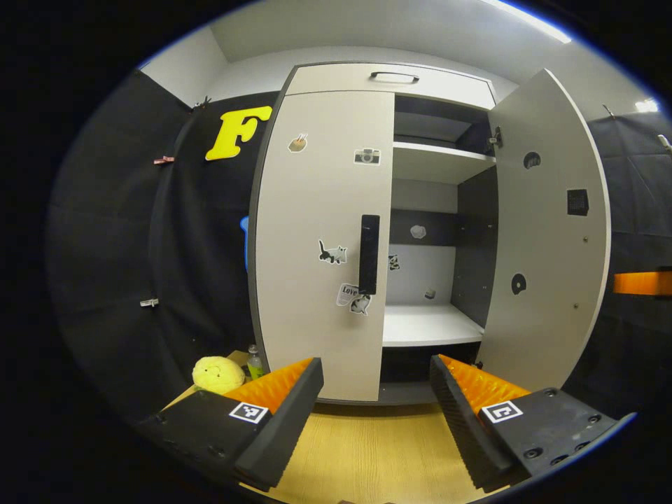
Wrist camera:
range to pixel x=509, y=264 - 12.9in
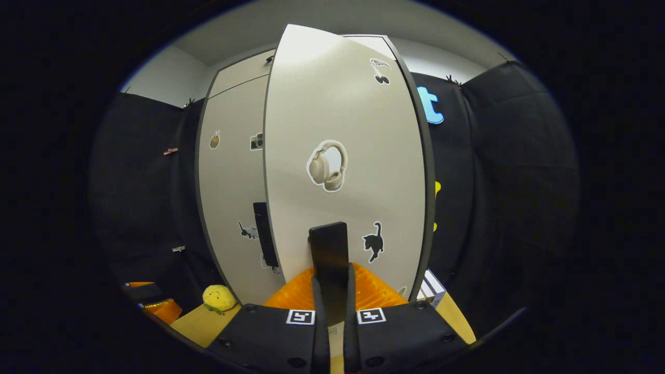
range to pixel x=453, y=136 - 23.4in
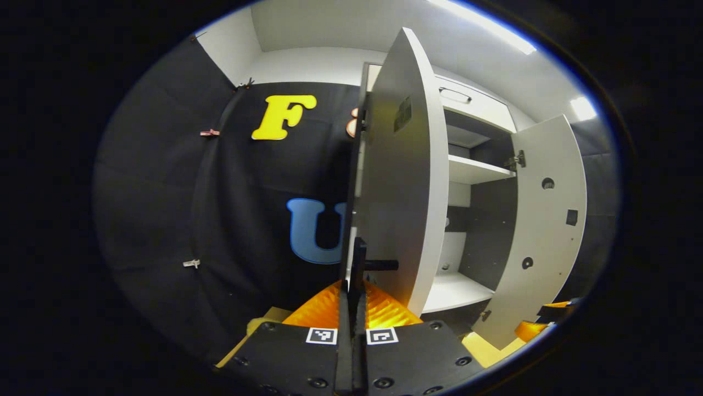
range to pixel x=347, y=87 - 24.4in
